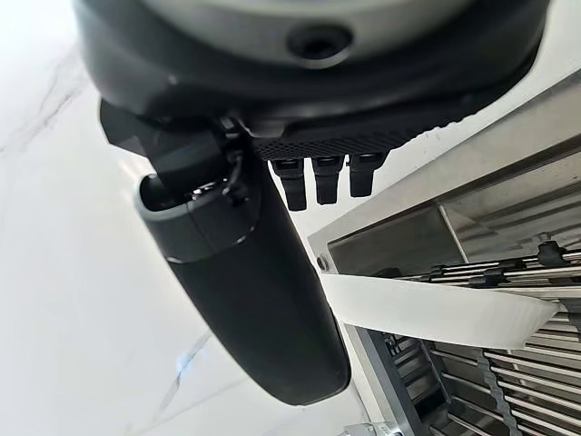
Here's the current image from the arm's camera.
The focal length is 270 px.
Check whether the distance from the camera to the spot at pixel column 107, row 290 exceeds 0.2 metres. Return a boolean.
True
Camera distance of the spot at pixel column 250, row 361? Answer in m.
Approx. 0.080 metres.
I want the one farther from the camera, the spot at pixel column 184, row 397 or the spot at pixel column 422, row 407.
The spot at pixel column 184, row 397.
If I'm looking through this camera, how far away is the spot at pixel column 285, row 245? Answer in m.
Approx. 0.069 metres.
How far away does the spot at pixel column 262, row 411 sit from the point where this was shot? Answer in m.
Approx. 0.460 metres.
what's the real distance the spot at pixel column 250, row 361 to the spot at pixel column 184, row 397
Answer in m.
Approx. 0.458 metres.
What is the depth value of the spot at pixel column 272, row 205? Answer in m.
Approx. 0.066 metres.
